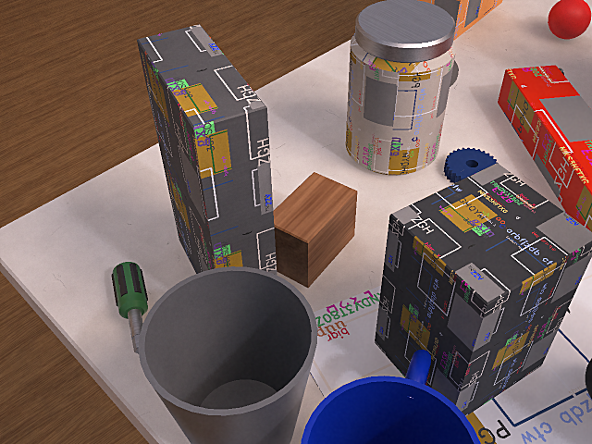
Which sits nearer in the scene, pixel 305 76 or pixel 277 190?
pixel 277 190

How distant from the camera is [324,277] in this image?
1.491 ft

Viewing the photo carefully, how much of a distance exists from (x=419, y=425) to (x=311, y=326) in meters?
0.077

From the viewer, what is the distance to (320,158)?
550 millimetres

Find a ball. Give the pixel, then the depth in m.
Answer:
[569,18], 0.658 m

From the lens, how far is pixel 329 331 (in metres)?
0.420

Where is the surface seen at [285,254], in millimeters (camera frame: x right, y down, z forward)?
(-7, 23, 438)

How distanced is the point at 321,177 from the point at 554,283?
0.190 meters

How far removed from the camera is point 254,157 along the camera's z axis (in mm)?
333

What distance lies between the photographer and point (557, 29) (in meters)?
0.671

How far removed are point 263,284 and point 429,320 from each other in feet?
0.299

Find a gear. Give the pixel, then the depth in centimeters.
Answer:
(466, 163), 53.0 centimeters

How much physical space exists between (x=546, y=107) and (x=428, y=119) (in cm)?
11.5

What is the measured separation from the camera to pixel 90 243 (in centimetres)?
48.3

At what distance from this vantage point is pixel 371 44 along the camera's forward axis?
18.03 inches

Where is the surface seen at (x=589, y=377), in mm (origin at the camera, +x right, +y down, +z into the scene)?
(169, 89, 365)

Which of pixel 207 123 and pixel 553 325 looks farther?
pixel 553 325

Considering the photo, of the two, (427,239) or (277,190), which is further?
(277,190)

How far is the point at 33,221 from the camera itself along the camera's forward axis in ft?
1.643
